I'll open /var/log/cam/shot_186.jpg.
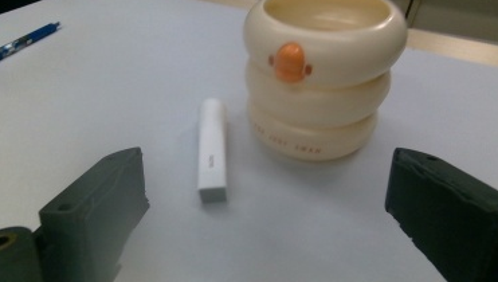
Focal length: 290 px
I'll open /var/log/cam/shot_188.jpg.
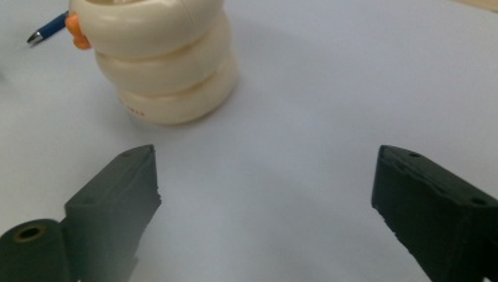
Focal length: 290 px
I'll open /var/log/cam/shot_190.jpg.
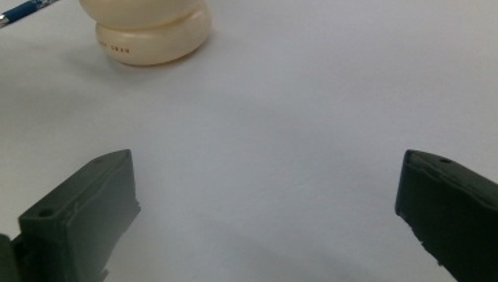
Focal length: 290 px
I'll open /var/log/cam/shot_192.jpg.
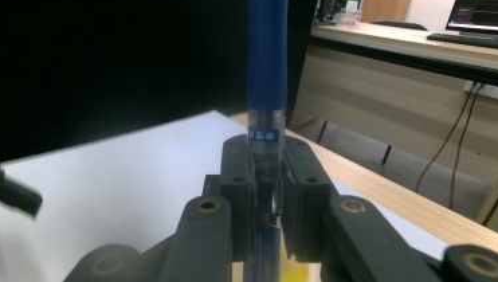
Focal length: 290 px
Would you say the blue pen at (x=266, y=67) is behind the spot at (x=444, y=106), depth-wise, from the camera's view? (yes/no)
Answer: no
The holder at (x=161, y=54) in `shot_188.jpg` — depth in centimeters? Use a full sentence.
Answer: Measured from the camera, the holder at (x=161, y=54) in `shot_188.jpg` is 17.7 centimeters away.
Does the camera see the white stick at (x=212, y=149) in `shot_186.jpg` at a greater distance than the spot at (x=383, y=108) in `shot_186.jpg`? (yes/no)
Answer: no
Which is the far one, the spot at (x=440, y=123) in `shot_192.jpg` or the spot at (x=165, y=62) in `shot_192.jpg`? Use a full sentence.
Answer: Of the spot at (x=440, y=123) in `shot_192.jpg` and the spot at (x=165, y=62) in `shot_192.jpg`, the more distant from the viewpoint is the spot at (x=440, y=123) in `shot_192.jpg`.
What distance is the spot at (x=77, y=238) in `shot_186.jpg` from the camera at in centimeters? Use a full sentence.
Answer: The spot at (x=77, y=238) in `shot_186.jpg` appears at a camera distance of 6.0 centimeters.
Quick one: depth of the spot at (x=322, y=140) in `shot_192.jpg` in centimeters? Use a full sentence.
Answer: The estimated depth of the spot at (x=322, y=140) in `shot_192.jpg` from the camera is 203.3 centimeters.
